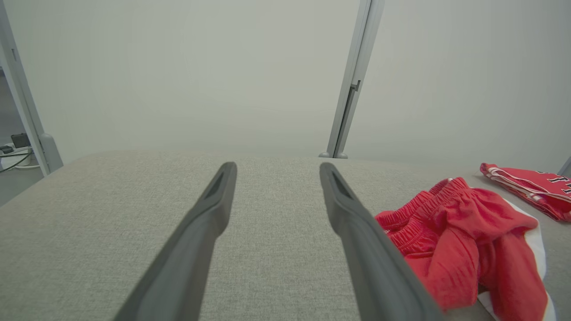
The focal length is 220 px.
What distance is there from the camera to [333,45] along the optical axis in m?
0.644

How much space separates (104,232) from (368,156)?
2.586 feet

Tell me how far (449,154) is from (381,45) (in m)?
0.516

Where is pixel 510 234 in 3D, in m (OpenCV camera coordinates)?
(0.201, 0.073, 0.186)

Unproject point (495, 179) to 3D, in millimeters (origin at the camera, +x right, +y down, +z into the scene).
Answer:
(457, 59, 458)

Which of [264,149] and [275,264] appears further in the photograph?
[264,149]

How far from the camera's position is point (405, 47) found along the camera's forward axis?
661 millimetres

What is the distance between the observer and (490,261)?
0.184m

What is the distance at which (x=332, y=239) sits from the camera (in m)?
0.271

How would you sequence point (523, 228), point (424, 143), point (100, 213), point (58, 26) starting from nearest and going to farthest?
point (523, 228)
point (100, 213)
point (58, 26)
point (424, 143)

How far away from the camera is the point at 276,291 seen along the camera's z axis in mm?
210

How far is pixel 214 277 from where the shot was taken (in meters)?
0.217

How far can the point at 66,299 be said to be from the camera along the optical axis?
0.602ft

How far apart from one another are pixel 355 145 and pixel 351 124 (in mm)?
85

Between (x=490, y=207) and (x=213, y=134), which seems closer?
(x=490, y=207)

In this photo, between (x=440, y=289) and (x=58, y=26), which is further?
(x=58, y=26)

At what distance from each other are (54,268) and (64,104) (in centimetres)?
73.5

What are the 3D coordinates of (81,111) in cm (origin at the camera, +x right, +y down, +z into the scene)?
(-67.2, -13.7, 69.2)

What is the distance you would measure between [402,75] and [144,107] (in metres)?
0.841

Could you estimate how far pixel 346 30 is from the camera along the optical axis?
0.629 meters

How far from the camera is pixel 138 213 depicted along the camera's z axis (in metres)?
0.282

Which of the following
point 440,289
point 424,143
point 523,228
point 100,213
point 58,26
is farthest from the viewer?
point 424,143

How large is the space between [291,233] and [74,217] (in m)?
0.277
